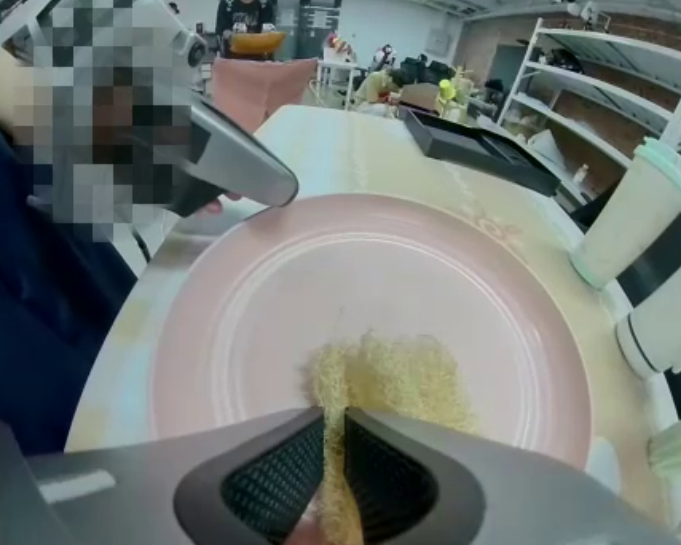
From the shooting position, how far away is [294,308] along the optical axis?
0.148 m

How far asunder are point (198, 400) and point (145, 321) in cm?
7.5

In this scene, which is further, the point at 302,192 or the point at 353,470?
the point at 302,192

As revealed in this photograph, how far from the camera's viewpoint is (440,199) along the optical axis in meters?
0.286

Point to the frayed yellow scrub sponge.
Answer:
(389, 372)

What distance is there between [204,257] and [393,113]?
1.294 metres

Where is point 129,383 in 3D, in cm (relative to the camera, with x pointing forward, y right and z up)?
(10.1, -11.9, -6.1)

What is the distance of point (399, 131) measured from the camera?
471 mm

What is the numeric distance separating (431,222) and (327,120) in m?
0.382

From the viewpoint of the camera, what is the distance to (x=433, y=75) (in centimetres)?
338.6

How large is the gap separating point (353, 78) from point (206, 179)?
4.402 meters

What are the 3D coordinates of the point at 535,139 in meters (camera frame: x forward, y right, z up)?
(1.842, 1.896, 1.333)

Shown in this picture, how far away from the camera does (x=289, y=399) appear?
4.41 inches

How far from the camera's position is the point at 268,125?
395mm

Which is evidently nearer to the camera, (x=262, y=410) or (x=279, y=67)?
(x=262, y=410)

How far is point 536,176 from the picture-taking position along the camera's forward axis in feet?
1.265

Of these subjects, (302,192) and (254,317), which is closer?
(254,317)

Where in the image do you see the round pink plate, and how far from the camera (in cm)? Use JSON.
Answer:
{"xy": [313, 289], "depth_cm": 16.1}

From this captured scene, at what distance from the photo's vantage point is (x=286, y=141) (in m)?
0.349
